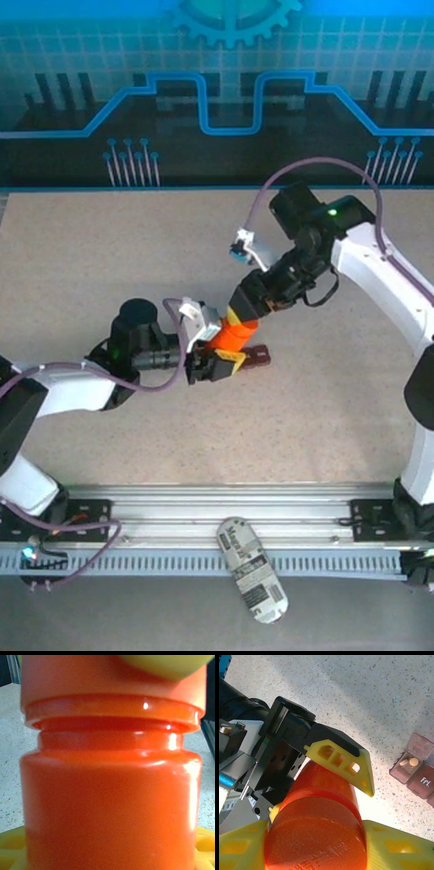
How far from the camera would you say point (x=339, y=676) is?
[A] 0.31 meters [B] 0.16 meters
[A]
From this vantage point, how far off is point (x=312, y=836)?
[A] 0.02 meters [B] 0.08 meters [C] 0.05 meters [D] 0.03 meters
[B]
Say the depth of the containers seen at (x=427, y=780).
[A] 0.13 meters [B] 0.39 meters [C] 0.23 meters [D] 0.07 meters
[C]
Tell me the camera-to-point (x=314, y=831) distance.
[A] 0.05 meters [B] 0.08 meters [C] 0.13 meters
[B]
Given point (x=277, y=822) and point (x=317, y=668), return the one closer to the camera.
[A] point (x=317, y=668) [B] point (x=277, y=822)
[B]
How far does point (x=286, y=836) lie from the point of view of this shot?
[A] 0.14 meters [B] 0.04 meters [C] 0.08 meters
[C]
